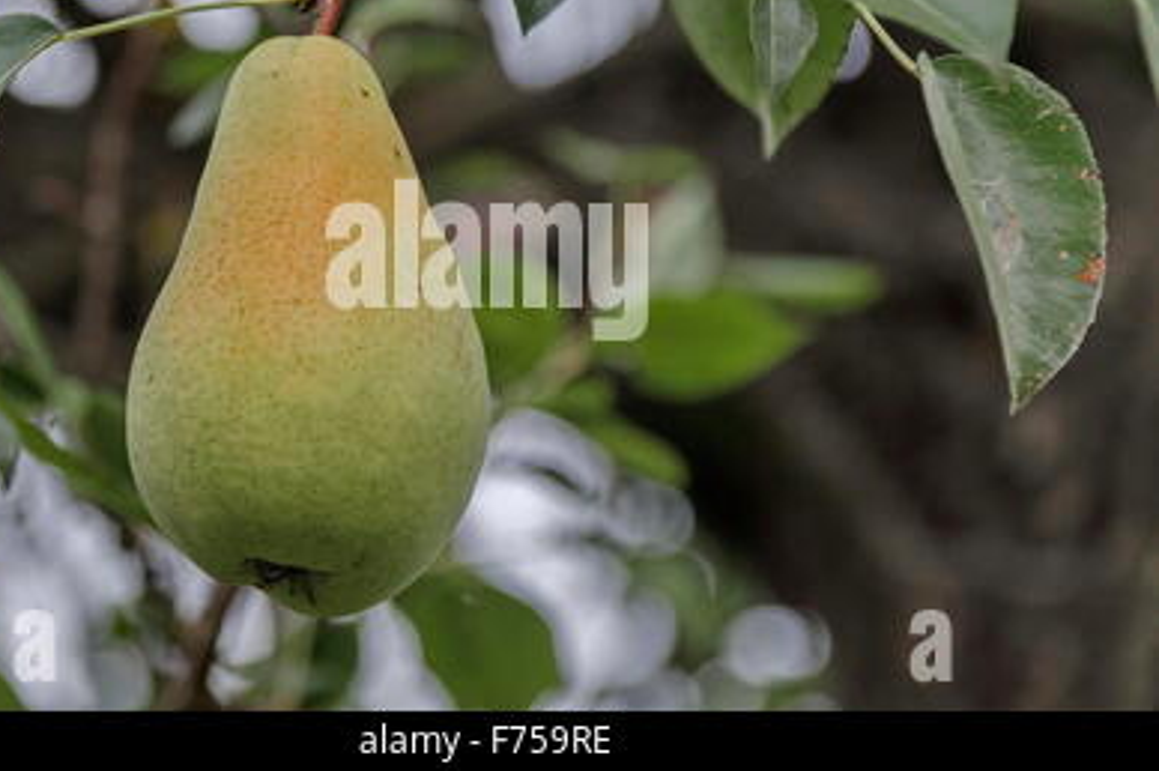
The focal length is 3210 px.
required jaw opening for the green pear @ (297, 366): 0.062 m.
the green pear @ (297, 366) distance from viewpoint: 0.571 m.
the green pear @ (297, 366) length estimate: 0.103 m.
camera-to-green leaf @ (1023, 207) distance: 0.578 m.
